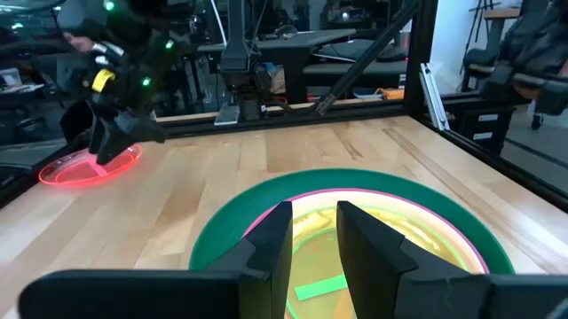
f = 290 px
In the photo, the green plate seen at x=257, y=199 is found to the left of the gripper.
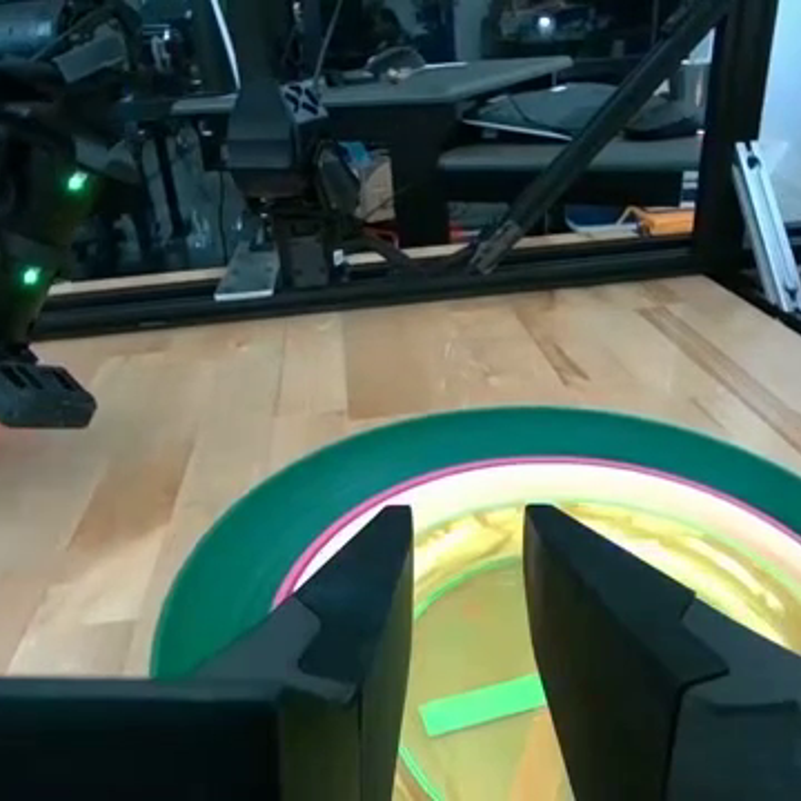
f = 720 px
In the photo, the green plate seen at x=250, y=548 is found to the left of the gripper.
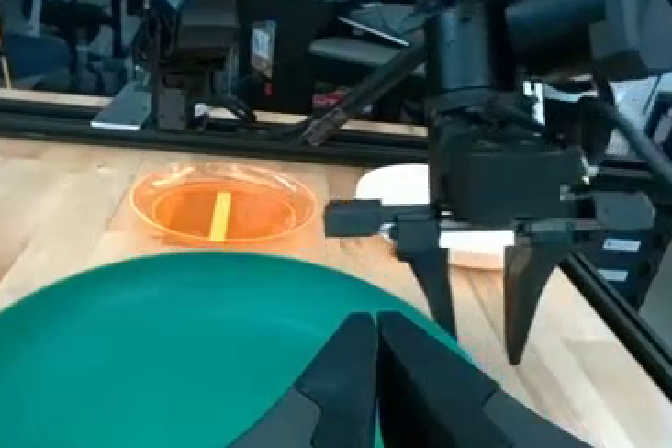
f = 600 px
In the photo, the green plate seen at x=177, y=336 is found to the left of the gripper.
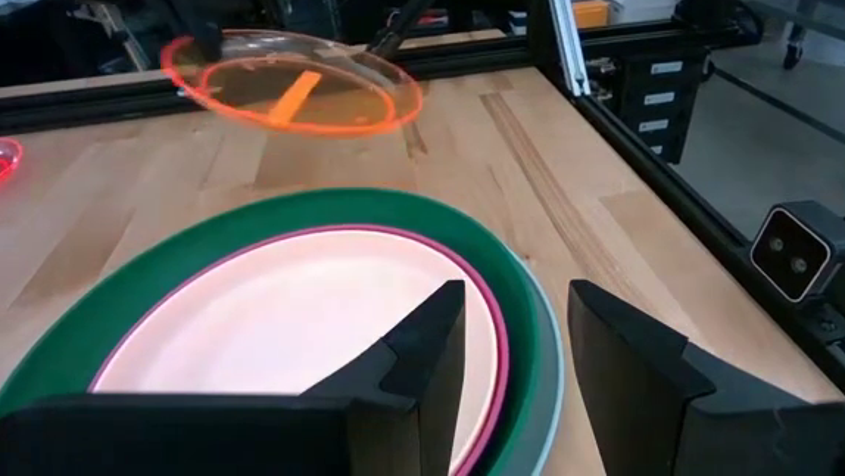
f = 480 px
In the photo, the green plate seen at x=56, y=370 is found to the left of the gripper.
